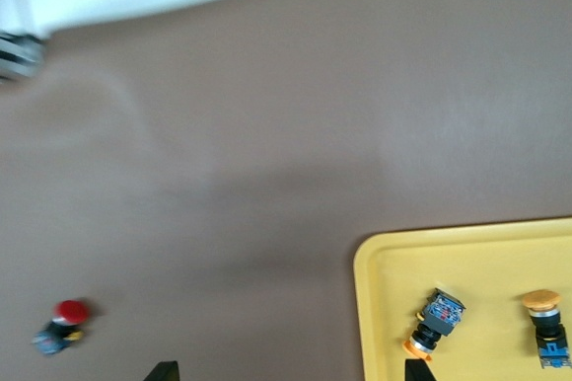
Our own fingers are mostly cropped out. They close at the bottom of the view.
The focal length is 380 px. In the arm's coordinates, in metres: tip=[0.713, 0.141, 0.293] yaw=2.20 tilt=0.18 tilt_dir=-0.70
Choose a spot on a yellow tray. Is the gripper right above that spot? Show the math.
Yellow tray: at (485, 364)
Spot straight below the gripper: (350, 238)
Offset right in the picture: about 0.161 m
Offset up in the picture: about -0.152 m
Picture right, in the arm's axes = (cos(yaw), sin(yaw)) = (cos(2.20), sin(2.20)) = (-0.589, 0.808)
Picture up, in the arm's axes = (-sin(yaw), cos(yaw)) = (-0.808, -0.589)
Move = offset right * picture right + offset up * picture up = 0.161 * (-0.589, 0.808) + (-0.152) * (-0.808, -0.589) = (0.028, 0.220) m
Goal = tip + move = (0.713, 0.141) + (0.028, 0.220) = (0.741, 0.361) m
Distance to move = sqrt(0.028^2 + 0.220^2) = 0.222 m
Lined up (within 0.02 m)? 0.222 >= 0.02, so no
